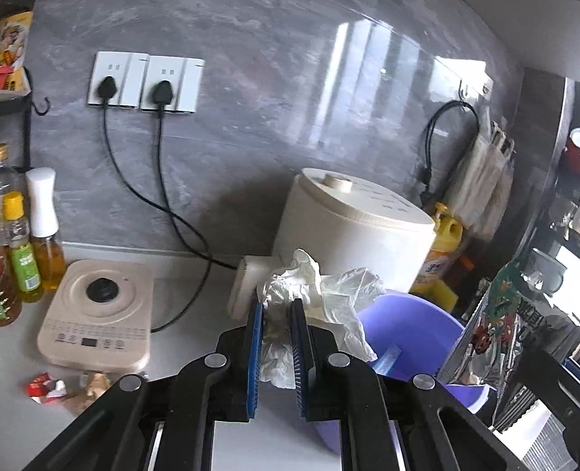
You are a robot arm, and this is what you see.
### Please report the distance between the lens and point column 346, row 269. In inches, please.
Roughly 12.5 in from the viewpoint.

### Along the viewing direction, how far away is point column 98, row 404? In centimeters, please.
Roughly 4.9 cm from the viewpoint.

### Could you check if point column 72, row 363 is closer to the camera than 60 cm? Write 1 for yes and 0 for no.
1

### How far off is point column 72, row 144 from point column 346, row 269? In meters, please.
0.451 m

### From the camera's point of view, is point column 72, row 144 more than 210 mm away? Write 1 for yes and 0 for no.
1

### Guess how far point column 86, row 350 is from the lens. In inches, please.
About 10.3 in from the camera.

